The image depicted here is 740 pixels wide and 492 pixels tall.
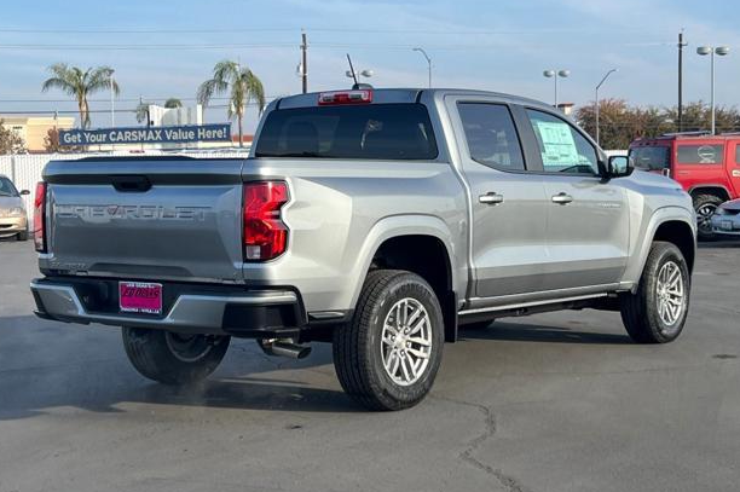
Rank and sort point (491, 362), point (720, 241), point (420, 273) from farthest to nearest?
1. point (720, 241)
2. point (491, 362)
3. point (420, 273)

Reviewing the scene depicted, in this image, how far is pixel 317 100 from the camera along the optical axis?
7.11 metres

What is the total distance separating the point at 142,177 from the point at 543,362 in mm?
3619

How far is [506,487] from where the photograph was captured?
4.58m

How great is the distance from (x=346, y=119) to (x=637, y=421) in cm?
297

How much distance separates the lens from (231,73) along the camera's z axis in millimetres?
45839

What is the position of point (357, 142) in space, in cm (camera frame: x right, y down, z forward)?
(-9, -76, 684)

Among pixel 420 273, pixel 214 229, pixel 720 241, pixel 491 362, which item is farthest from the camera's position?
pixel 720 241

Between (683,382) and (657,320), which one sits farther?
(657,320)

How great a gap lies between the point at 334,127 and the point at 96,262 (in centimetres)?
219

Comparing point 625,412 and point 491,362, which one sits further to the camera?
point 491,362

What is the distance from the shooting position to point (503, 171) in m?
6.59

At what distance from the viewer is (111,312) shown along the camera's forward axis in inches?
220

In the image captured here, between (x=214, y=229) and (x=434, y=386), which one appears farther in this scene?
(x=434, y=386)

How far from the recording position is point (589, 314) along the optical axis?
9.81 metres

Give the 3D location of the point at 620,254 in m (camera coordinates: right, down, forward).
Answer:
(2.02, 0.07, 7.55)

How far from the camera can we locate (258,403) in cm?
621

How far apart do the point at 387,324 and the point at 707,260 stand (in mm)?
11672

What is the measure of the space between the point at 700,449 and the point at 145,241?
10.9 feet

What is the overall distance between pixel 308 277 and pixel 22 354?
3899mm

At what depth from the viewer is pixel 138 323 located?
5441 millimetres

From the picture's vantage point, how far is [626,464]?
4.92 m

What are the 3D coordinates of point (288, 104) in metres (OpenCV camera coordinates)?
(-0.64, -1.12, 7.39)
